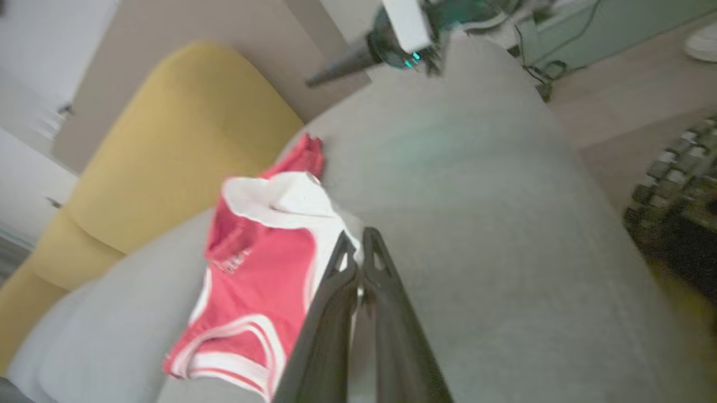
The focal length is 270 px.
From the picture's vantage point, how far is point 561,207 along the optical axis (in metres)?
0.19

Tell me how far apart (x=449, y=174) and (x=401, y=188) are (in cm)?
5.0

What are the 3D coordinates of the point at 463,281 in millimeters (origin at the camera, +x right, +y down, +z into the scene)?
(74, 47, 192)

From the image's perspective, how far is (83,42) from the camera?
45.43 inches

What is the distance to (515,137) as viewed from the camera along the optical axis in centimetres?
25.2

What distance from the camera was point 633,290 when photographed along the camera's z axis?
14.4 centimetres

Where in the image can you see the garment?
(264,262)

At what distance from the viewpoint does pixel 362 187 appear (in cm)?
33.5

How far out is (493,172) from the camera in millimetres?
238

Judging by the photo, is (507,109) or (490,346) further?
(507,109)

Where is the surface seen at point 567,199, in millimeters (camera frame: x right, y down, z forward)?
(150, -11, 194)

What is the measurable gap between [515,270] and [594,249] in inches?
1.88

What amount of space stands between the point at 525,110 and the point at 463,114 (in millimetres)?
64

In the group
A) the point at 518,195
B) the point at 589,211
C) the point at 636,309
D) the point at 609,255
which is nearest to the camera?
the point at 636,309

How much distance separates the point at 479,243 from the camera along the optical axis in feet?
0.67

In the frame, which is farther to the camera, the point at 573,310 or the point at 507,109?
the point at 507,109

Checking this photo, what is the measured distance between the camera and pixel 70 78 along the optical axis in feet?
4.33

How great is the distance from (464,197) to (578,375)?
142 mm
